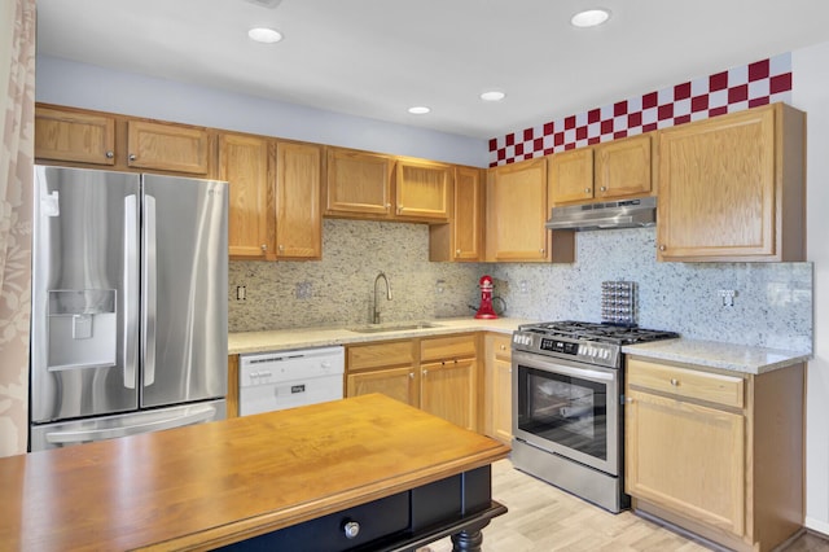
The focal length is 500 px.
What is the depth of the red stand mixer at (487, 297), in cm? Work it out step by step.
Edge pixels: (486, 274), (486, 319)
Real size ~ 38.0 cm
Apparent size = 319 - 274 = 45 px
Distance = focal length * real size / apparent size = 500 * 38.0 / 45 = 422.2 cm
